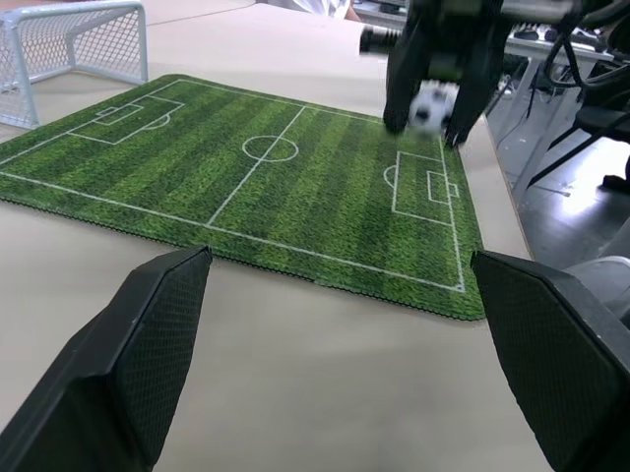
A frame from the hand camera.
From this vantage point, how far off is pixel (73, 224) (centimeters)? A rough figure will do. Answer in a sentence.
The z-distance from the camera to pixel (73, 224) is 16 cm.
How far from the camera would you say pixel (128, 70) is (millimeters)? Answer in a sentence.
The distance from the camera to pixel (128, 70) is 297 mm.
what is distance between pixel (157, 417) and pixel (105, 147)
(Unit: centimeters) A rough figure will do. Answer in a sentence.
In the real scene, pixel (157, 417) and pixel (105, 147) are separated by 18 cm, point to point.
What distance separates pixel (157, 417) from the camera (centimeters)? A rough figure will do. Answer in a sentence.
Along the camera's viewing axis, pixel (157, 417) is 7 cm out.
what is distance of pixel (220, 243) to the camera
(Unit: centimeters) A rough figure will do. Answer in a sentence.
Relative to the camera, pixel (220, 243) sits at a depth of 16 cm.
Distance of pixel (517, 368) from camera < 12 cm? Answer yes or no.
yes
